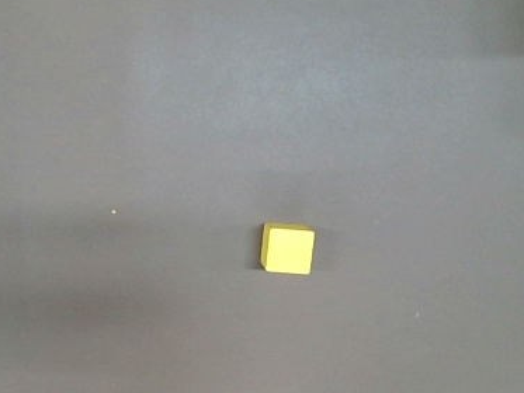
Tell me the width of the small bright yellow cube-shaped block in the real world. Report lengths in cm. Roughly 5.6 cm.
